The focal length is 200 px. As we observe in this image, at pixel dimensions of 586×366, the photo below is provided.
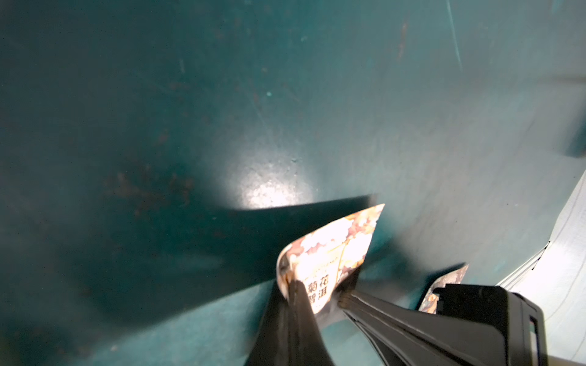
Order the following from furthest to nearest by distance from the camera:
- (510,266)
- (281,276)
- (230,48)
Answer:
(510,266) > (281,276) > (230,48)

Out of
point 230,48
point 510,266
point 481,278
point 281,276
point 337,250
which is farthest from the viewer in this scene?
point 510,266

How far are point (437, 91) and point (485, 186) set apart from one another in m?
0.13

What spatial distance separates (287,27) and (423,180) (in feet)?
0.39

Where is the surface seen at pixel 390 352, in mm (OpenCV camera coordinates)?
(62, 102, 127)

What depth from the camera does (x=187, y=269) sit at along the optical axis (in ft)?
0.26

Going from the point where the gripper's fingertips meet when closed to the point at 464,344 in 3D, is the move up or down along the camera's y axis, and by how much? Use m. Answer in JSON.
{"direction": "down", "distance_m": 0.036}

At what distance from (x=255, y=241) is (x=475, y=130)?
0.16 m

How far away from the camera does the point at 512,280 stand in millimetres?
395

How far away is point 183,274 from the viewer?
0.08 m

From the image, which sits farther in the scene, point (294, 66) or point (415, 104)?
point (415, 104)

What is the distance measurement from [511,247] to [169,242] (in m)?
0.45

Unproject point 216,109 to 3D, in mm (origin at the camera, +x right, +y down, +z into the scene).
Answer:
(-23, -20, 64)

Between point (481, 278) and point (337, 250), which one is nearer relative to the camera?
point (337, 250)

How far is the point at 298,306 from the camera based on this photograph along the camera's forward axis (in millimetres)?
76

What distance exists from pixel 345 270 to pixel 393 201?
4.9cm

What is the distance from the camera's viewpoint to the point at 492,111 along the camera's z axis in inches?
5.53

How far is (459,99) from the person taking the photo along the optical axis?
11.9cm

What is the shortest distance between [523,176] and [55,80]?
13.68 inches

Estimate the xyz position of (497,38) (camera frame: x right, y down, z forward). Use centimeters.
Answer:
(11.7, -7.3, 11.5)

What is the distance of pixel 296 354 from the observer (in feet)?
0.20

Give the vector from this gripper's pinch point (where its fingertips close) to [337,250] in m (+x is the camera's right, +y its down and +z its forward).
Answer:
(0.026, -0.012, 0.018)

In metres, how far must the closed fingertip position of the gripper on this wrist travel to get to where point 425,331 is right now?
0.08

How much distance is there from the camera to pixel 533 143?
0.645 ft

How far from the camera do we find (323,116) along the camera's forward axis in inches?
3.24

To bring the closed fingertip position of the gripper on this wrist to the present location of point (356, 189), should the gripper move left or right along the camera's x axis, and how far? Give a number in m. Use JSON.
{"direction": "right", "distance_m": 0.034}

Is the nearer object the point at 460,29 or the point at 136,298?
the point at 136,298
